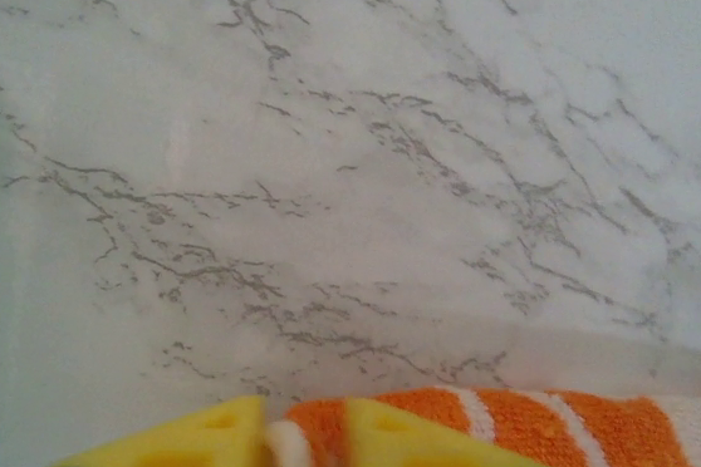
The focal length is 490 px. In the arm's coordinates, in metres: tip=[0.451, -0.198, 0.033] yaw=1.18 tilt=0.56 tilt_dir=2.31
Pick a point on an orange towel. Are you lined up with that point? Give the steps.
Orange towel: at (633, 451)
Going straight down, the gripper lands at: (306, 423)
Offset right in the picture: about 0.070 m
Offset up in the picture: about -0.008 m
Picture right, in the arm's axes = (cos(yaw), sin(yaw)) = (cos(1.18), sin(1.18)) = (0.381, 0.925)
Picture up, in the arm's axes = (-sin(yaw), cos(yaw)) = (-0.925, 0.381)
Move = offset right * picture right + offset up * picture up = 0.070 * (0.381, 0.925) + (-0.008) * (-0.925, 0.381) = (0.034, 0.062) m
New position = tip + move = (0.451, -0.198) + (0.034, 0.062) = (0.485, -0.136) m
Distance to move = sqrt(0.034^2 + 0.062^2) = 0.071 m
Lined up (within 0.02 m)? 0.071 >= 0.02, so no
